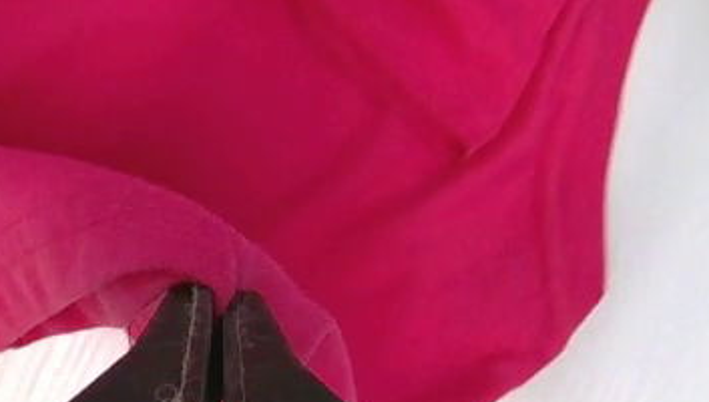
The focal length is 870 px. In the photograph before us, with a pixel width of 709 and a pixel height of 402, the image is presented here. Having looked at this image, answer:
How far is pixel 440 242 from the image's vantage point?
0.321 meters

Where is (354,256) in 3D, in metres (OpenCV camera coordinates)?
(-0.001, 0.020, 0.315)

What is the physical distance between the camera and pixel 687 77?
357mm

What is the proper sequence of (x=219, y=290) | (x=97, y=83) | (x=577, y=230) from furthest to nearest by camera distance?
1. (x=577, y=230)
2. (x=97, y=83)
3. (x=219, y=290)

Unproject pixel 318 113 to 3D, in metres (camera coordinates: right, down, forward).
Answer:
(-0.014, -0.032, 0.316)

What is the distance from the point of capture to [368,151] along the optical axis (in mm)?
319

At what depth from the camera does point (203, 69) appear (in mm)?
306

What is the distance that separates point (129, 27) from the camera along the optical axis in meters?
0.299

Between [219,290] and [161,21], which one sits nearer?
[219,290]

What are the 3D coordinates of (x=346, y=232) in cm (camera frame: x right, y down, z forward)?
(-0.4, 1.1, 31.5)

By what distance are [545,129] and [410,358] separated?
0.319 feet

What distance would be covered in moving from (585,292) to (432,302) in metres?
0.060

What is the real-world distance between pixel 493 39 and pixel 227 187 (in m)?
0.108

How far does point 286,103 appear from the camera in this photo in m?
0.313

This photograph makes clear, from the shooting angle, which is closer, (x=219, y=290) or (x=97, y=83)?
(x=219, y=290)

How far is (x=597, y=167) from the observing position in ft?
1.122

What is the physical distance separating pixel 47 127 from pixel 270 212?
0.276 feet

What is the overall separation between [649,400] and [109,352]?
0.686ft

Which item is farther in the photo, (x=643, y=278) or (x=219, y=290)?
(x=643, y=278)

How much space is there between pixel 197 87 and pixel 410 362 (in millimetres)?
126

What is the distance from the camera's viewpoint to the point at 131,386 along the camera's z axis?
0.307 ft

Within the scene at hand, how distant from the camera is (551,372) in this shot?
345 mm

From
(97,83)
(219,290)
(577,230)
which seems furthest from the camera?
(577,230)
